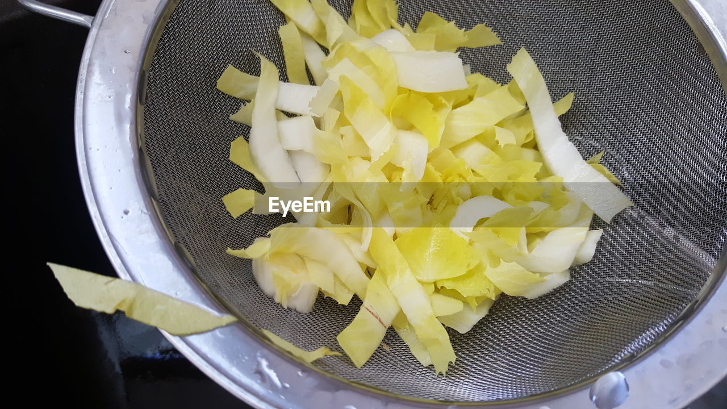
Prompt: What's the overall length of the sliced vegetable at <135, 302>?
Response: The real-world length of the sliced vegetable at <135, 302> comes to approximately 6.3 cm.

